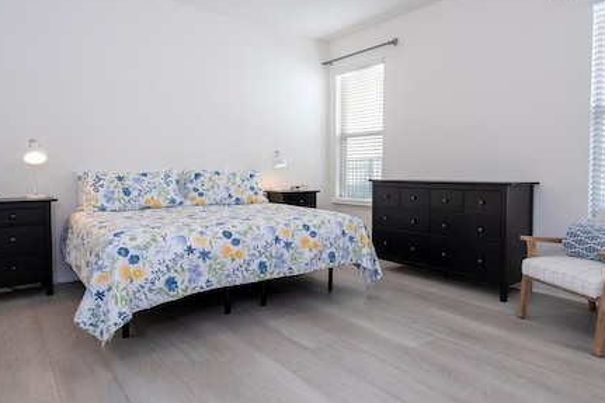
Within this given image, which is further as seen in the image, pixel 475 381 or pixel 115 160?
pixel 115 160

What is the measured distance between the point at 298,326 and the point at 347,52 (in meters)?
3.62

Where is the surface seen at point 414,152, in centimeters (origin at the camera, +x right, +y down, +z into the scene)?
(120, -52, 429)

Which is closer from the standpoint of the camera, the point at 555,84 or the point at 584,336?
the point at 584,336

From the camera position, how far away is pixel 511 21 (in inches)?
132

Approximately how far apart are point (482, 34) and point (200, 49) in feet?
9.34

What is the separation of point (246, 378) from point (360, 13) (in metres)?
3.80

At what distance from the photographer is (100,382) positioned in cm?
205

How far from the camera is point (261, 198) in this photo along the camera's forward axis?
4.32m

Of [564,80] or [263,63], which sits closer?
[564,80]

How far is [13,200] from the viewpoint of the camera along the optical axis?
3276mm

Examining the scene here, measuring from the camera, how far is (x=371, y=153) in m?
4.91

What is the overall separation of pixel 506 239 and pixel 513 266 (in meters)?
0.25

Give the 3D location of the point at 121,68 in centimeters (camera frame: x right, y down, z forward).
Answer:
(-169, -126, 404)

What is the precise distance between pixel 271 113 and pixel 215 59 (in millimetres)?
868

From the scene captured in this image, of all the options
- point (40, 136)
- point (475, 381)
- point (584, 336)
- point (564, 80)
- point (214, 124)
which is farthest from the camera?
point (214, 124)

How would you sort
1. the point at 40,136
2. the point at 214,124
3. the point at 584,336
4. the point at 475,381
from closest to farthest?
the point at 475,381
the point at 584,336
the point at 40,136
the point at 214,124

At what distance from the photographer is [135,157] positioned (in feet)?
13.6

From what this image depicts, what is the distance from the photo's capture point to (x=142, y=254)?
7.92 ft

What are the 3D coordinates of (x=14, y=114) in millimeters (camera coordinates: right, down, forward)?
(-2334, -719, 3610)

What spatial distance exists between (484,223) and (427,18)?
2225mm

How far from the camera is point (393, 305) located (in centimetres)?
303

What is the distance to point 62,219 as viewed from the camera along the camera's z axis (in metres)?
3.85
